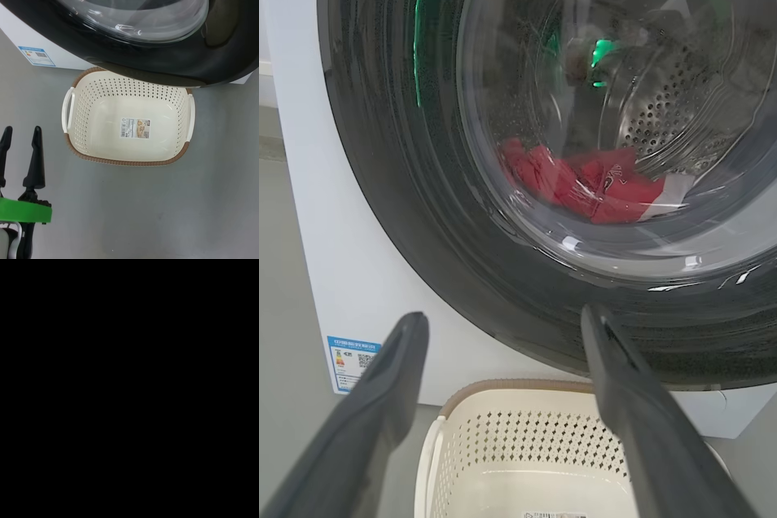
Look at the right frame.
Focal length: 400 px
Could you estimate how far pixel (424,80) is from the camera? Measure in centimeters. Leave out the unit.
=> 28.0
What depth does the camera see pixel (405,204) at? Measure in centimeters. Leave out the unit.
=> 31.8
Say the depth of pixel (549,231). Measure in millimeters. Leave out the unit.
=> 368
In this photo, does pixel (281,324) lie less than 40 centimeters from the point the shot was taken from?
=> No.
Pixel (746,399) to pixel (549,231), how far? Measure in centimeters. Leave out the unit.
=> 34.3
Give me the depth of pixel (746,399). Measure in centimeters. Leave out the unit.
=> 49.3
